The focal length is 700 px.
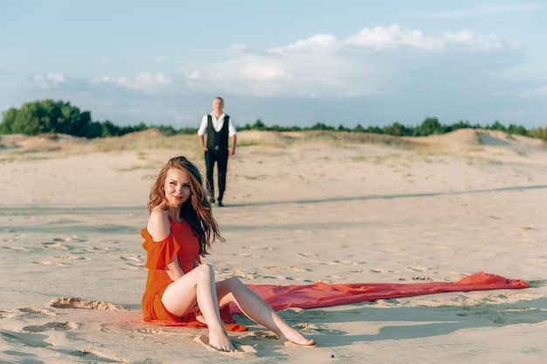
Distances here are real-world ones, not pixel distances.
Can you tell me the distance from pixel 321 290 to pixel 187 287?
6.09 feet

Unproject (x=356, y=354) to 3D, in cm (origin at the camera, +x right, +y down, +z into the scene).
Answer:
(48, 99, 404)

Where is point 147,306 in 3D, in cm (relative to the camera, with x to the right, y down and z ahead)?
(-84, 83, 468)

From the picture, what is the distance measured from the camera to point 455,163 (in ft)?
69.1

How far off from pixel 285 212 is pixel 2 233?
209 inches

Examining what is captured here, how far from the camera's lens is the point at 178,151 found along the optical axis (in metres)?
23.0

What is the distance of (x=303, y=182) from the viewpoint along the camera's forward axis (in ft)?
57.3

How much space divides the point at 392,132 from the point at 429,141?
195 inches

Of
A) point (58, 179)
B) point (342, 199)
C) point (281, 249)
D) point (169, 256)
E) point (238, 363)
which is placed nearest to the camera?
point (238, 363)

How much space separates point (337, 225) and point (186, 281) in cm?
729

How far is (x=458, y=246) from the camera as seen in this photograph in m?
9.28

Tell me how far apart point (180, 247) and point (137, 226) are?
6.64 metres

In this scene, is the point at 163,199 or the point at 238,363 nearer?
the point at 238,363

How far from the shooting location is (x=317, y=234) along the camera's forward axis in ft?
34.0

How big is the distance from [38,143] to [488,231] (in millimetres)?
26914

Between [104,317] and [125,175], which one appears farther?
[125,175]

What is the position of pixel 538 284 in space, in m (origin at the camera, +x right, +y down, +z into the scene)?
(2.47, 0.96, 6.55)

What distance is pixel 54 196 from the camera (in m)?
15.3

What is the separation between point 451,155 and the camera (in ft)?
76.8

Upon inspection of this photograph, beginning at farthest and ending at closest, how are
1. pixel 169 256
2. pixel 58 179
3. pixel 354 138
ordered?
pixel 354 138 → pixel 58 179 → pixel 169 256

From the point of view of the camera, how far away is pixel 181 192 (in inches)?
184

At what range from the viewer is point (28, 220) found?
36.5 feet

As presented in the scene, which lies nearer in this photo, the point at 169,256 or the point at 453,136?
the point at 169,256
